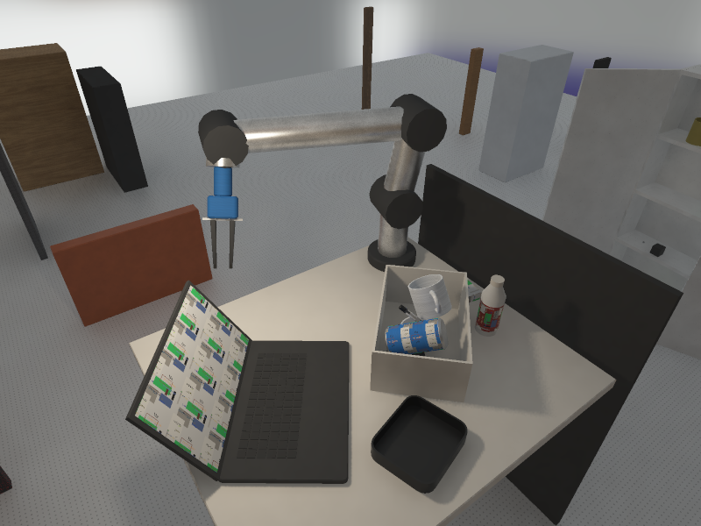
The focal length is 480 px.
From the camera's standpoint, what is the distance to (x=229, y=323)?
110.0cm

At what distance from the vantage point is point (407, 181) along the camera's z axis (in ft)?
4.095

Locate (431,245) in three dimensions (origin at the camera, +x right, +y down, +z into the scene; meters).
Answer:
(0.269, -0.057, 1.604)

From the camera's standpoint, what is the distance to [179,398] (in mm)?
872

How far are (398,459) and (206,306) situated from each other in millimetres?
511

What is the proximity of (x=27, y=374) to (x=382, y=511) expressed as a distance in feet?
6.172

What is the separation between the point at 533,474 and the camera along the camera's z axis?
5.178 ft

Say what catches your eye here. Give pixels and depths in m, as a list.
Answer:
- laptop [245, 400]: 1.011 m
- mug [429, 296]: 1.080 m
- bottle [491, 307]: 1.129 m
- can [416, 337]: 0.998 m

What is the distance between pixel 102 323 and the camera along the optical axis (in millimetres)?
2313

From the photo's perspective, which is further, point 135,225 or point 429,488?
point 135,225

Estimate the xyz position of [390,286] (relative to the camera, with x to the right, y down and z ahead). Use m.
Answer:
(0.103, 0.060, 1.248)

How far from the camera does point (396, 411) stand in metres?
0.968

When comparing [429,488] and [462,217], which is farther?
[462,217]

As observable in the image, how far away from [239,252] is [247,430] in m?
1.940

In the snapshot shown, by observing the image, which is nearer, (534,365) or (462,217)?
(534,365)

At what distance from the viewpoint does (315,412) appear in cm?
98.8

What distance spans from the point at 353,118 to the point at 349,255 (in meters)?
0.433

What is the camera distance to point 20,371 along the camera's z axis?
81.72 inches
